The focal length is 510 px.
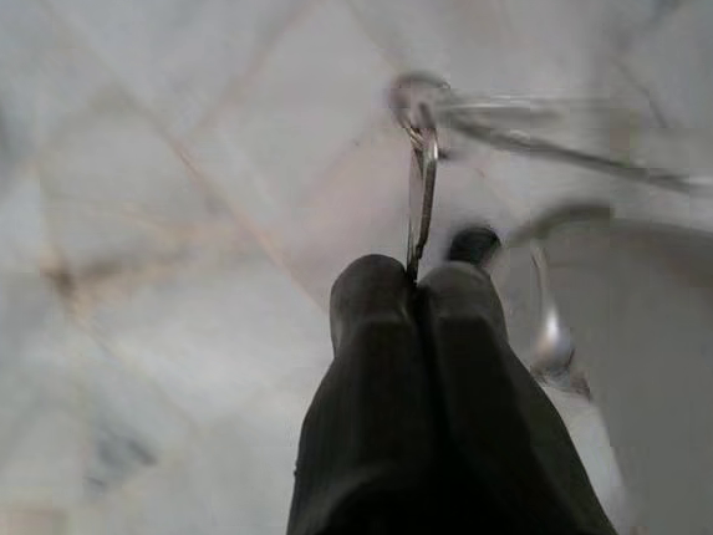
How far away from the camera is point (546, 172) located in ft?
1.973

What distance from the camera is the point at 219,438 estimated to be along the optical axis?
692 mm

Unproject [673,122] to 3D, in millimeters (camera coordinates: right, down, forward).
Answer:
(377, -172, 585)

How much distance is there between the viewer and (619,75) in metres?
0.583

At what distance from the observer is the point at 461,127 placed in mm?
603

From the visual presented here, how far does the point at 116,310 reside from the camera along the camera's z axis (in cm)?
67.2

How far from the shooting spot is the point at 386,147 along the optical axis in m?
0.610

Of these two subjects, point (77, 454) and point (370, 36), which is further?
point (77, 454)

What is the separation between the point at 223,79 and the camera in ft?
2.015

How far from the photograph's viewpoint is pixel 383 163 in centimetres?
61.3

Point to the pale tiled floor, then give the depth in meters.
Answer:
(159, 157), 0.635 meters

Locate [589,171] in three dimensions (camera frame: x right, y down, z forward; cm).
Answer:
(28.0, -11.6, 59.8)

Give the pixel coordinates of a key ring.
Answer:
[419, 181]

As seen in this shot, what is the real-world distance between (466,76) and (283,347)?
1.330 feet

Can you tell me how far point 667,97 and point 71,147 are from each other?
2.391ft

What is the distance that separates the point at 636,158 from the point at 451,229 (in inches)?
9.35

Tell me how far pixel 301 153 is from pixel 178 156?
0.507ft
